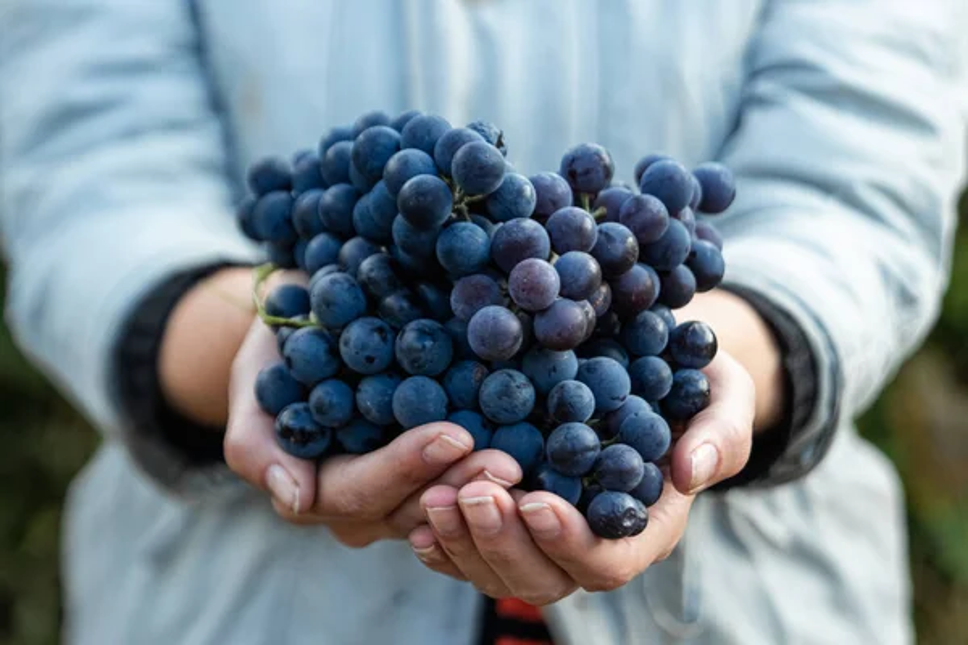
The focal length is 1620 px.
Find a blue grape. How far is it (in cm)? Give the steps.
Pixel: (605, 382)
Opposite edges: (589, 358), (620, 407)
Span in the image = √((620 − 589)² + (407 − 358)²) = 58 px
True span ≈ 1.9 cm
Distance from the camera = focal length × true span / span in the image = 1620 × 1.9 / 58 = 53.1 cm
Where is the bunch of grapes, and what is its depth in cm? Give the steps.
Pixel: (491, 305)
Opposite edges: (239, 223), (709, 358)
Span in the image = √((709 − 239)² + (358 − 223)²) = 489 px
True span ≈ 16.0 cm
Distance from the camera = focal length × true span / span in the image = 1620 × 16.0 / 489 = 53.0 cm
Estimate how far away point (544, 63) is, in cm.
71.2
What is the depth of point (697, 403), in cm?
54.4
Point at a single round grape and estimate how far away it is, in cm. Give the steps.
Pixel: (423, 347)
Opposite edges: (404, 328), (442, 371)
Span in the image = √((442 − 404)² + (371 − 328)²) = 57 px
True span ≈ 1.9 cm
Distance from the camera = focal length × true span / span in the image = 1620 × 1.9 / 57 = 54.0 cm
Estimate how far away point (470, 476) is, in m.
0.518
